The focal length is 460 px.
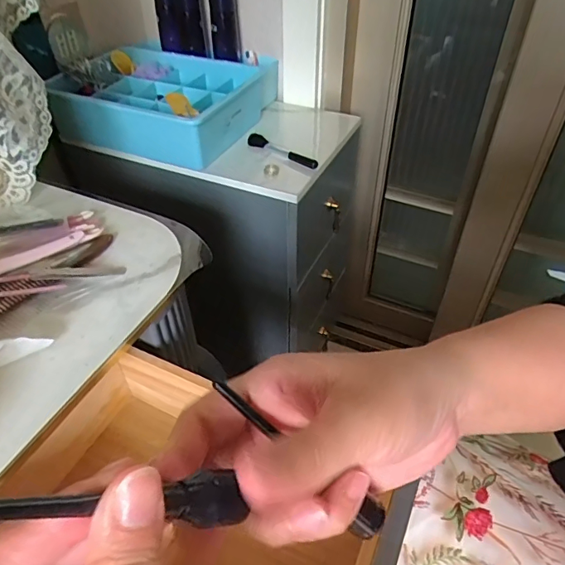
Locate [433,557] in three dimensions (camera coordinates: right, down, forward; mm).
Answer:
(139, 254, 428)

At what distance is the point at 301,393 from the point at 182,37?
817mm

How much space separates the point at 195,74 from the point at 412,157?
770mm

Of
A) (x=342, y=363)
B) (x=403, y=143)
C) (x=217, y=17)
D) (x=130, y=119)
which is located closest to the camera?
(x=342, y=363)

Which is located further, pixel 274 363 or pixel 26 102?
pixel 26 102

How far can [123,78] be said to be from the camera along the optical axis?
2.581 feet

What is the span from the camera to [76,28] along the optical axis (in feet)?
2.465

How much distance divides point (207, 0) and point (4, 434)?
73.2 centimetres

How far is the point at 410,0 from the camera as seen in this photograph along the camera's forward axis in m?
0.896

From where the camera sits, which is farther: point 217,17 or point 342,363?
point 217,17

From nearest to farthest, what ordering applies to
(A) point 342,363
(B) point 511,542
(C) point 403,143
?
(A) point 342,363 < (B) point 511,542 < (C) point 403,143

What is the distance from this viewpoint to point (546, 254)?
845 mm

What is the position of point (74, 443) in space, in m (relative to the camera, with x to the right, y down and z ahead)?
(-0.181, 0.141, 0.405)

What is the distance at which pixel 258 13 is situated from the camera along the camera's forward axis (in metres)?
0.825

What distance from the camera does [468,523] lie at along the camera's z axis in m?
0.409

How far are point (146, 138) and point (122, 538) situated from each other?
2.008ft

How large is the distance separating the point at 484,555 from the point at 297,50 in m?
0.793

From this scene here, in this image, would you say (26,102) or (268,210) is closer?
(26,102)

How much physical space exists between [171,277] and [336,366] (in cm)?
25.8

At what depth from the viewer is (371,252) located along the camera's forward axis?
1.103m

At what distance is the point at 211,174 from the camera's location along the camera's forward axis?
642 mm

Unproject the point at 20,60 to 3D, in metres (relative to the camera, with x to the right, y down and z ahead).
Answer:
(-0.271, -0.229, 0.481)

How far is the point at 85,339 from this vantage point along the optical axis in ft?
1.189
